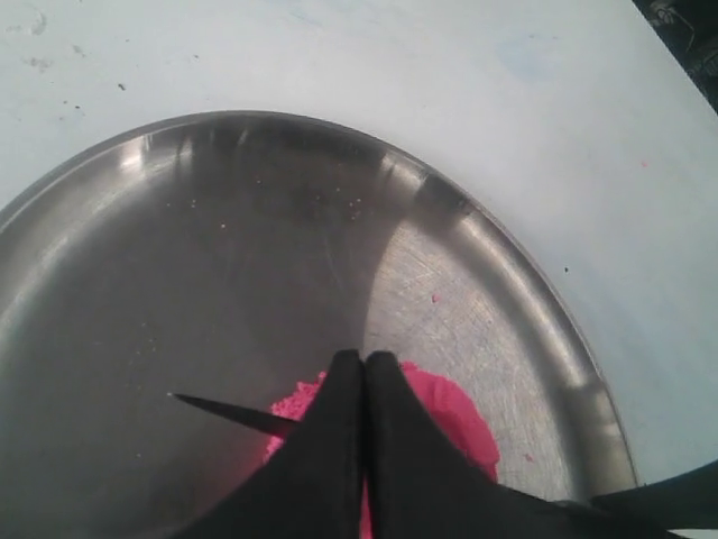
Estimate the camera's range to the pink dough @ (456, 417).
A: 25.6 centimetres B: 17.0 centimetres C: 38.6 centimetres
B
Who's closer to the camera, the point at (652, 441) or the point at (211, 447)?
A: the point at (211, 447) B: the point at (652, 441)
A
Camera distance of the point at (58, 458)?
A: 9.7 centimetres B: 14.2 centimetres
B
